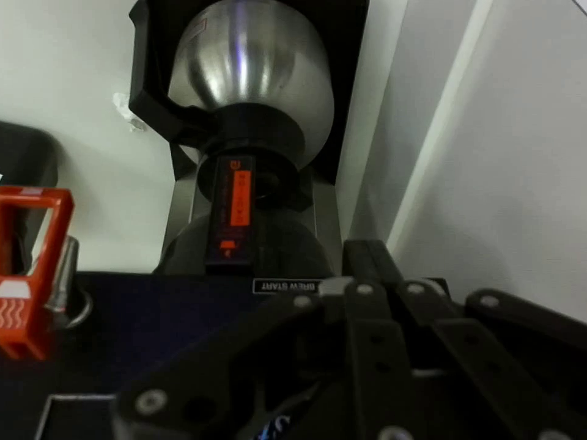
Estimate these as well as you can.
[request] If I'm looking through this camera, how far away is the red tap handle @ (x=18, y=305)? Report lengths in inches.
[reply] roughly 6.2 in
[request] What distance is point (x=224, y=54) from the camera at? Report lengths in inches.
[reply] roughly 16.1 in
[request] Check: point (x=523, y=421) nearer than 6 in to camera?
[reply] yep
